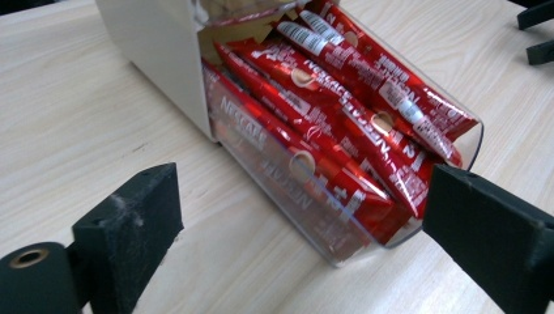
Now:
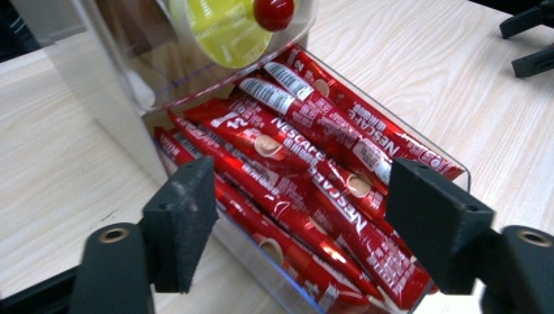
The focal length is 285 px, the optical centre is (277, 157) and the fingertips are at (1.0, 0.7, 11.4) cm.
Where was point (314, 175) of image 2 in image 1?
[345, 104]
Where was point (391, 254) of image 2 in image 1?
[410, 176]
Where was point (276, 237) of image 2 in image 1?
[309, 150]
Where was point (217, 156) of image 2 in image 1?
[256, 83]
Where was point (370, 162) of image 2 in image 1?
[395, 101]
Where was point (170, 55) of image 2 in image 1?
out of view
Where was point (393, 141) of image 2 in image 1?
[414, 92]
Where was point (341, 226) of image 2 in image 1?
[367, 149]
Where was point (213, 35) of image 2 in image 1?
out of view
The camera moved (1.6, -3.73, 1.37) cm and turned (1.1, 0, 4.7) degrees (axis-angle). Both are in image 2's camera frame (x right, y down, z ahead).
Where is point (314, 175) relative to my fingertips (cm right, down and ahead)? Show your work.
Same point in image 1: (345, 104)
Lens distortion: small
With the camera's turn undone = (345, 104) rotated by (-1.1, 0, -4.7) degrees = (340, 104)
Disparity in y = 104 − 175 = -71 px
Pixels from centre = 104 − 157 = -53 px
Depth = (focal length × move down − pixels from centre × move ahead) ÷ disparity = (285 × (-3.73) − (-53) × 1.37) ÷ (-71) = (-1063.05 − (-72.61)) ÷ (-71) = -990.44 ÷ (-71) = 13.9 cm
Right of the camera = (x − centre x) × depth ÷ focal length = (314 − 277) × 13.9 ÷ 285 = 1.8 cm
Down from the camera = (y − centre y) × depth ÷ focal length = (175 − 157) × 13.9 ÷ 285 = 0.9 cm
From the fingertips = (right, down, depth) − fingertips = (1.8, 0.9, 13.9) − (1.0, 0.7, 11.4) = (0.8, 0.2, 2.5) cm
Would the fingertips close on that exact spot? no
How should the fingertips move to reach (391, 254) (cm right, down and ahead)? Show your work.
Same point in image 1: (410, 176)
Lens distortion: small
With the camera's turn undone = (410, 176) rotated by (-1.1, 0, -4.7) degrees = (411, 171)
Disparity in y = 171 − 254 = -83 px
Pixels from centre = 171 − 157 = 14 px
Depth = (focal length × move down − pixels from centre × move ahead) ÷ disparity = (285 × (-3.73) − 14 × 1.37) ÷ (-83) = (-1063.05 − 19.18) ÷ (-83) = -1082.23 ÷ (-83) = 13.0 cm
Right of the camera = (x − centre x) × depth ÷ focal length = (391 − 277) × 13.0 ÷ 285 = 5.2 cm
Down from the camera = (y − centre y) × depth ÷ focal length = (254 − 157) × 13.0 ÷ 285 = 4.4 cm
From the fingertips = (right, down, depth) − fingertips = (5.2, 4.4, 13.0) − (1.0, 0.7, 11.4) = (4.2, 3.7, 1.6) cm
Would the fingertips close on that exact spot? no
